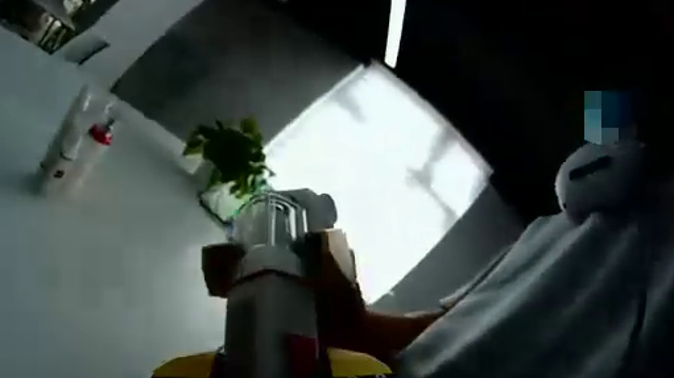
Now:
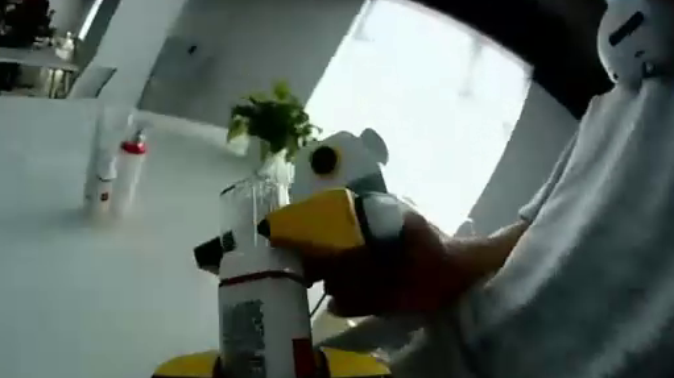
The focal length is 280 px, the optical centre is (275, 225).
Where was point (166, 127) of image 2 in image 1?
[131, 122]
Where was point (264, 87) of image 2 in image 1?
[234, 115]
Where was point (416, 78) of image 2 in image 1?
[378, 152]
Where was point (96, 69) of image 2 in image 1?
[91, 37]
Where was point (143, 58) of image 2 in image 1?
[137, 45]
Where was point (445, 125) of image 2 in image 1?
[390, 203]
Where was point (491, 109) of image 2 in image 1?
[440, 200]
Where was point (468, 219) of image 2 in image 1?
[390, 292]
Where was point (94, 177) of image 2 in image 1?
[56, 150]
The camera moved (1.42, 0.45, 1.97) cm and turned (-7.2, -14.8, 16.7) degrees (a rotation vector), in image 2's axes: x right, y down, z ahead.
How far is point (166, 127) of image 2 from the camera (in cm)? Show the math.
In image 1: (131, 122)
Lens distortion: too large to triangulate
Depth by eye ≈ 109.9 cm
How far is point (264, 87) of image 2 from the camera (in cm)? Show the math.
In image 1: (234, 115)
Lens distortion: too large to triangulate
Depth by eye ≈ 259.9 cm
